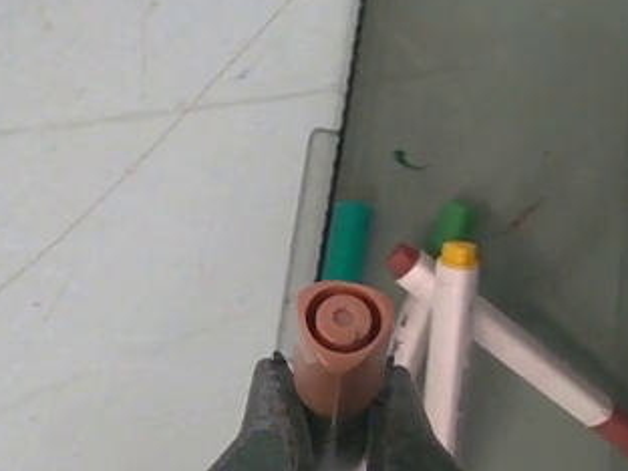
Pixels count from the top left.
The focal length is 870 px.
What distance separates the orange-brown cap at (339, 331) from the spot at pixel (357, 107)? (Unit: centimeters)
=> Straight line: 21.4 cm.
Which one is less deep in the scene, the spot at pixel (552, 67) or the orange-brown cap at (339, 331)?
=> The orange-brown cap at (339, 331) is nearer.
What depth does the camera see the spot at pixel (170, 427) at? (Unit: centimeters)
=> The spot at pixel (170, 427) sits about 30.3 cm away.
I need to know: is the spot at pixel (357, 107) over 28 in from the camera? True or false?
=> False.
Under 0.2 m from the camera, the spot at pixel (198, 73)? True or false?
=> False.
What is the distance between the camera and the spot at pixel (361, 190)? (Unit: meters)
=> Roughly 0.309 m from the viewpoint.
